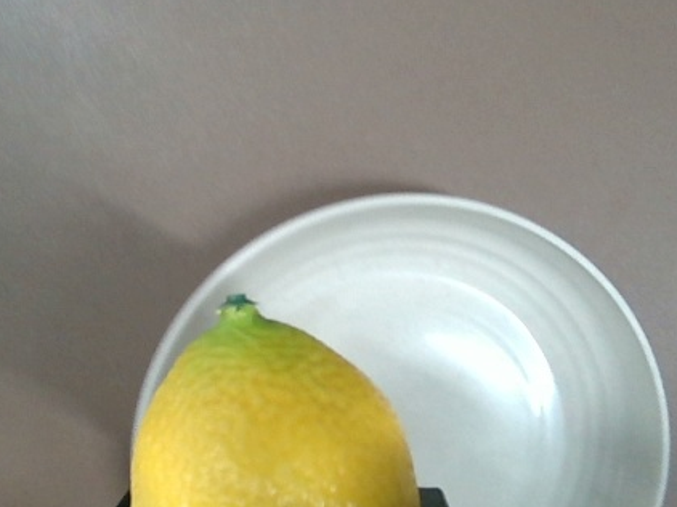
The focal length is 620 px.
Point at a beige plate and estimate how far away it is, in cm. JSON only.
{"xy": [515, 369], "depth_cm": 24.3}
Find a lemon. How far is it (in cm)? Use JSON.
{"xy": [276, 499], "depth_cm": 11.4}
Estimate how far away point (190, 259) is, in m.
0.236
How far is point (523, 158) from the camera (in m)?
0.238
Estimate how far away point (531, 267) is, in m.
0.230
